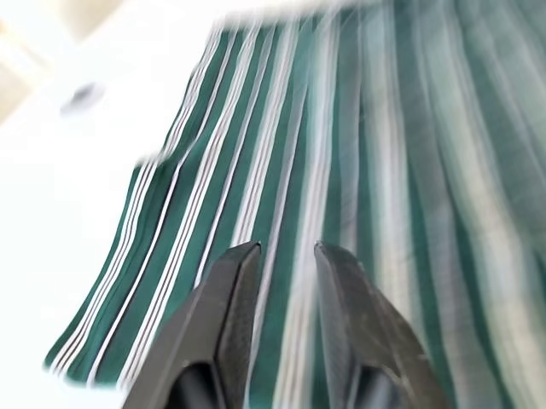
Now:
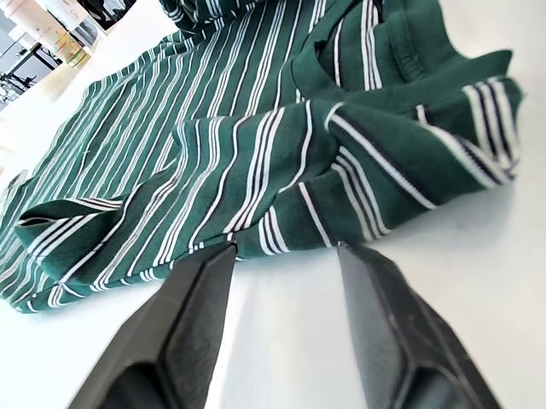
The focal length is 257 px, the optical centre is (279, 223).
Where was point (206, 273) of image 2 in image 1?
on the gripper
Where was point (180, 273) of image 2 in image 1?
on the gripper
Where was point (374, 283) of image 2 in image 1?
on the gripper
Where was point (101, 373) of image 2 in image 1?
on the gripper
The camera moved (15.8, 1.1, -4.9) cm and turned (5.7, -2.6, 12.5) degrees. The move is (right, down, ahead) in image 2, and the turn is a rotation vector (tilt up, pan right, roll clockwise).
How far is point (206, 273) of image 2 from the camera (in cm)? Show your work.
Same point in image 1: it moves with the camera, so can't triangulate
Estimated depth ≈ 7.2 cm
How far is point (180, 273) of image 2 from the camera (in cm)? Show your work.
Same point in image 1: it moves with the camera, so can't triangulate
Estimated depth ≈ 7.1 cm
